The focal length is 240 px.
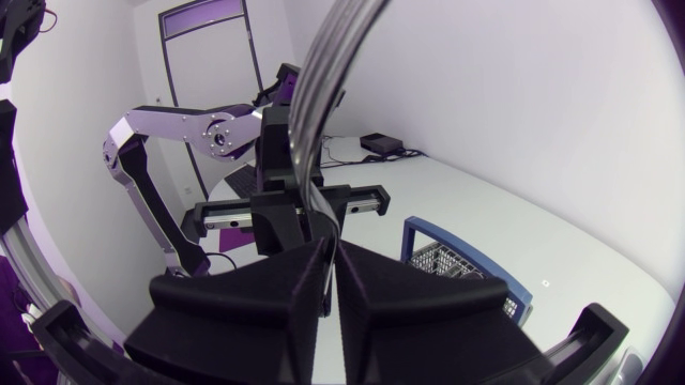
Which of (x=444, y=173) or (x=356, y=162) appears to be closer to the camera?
(x=444, y=173)

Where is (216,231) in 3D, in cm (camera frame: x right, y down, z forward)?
(-41.5, 18.4, 78.8)

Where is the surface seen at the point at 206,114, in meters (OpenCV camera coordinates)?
(-0.157, -0.081, 0.265)

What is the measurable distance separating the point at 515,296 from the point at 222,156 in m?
0.37

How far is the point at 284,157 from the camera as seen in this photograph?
0.587ft

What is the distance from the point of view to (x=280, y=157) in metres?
0.18

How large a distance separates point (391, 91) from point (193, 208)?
2680mm

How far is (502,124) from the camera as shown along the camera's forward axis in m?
0.63

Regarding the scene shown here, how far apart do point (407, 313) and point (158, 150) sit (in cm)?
303.4

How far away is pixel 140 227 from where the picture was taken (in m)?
1.47

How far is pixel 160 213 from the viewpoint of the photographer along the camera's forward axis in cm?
35.3

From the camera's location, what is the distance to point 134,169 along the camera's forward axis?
312mm

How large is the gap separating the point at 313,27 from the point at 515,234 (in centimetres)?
201.0

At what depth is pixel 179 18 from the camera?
1904 mm

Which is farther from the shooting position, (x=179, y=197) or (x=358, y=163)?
(x=179, y=197)

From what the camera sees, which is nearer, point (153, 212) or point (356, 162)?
point (153, 212)

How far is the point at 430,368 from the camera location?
0.091ft

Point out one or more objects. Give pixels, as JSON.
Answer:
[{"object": "fork", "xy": [320, 96]}]
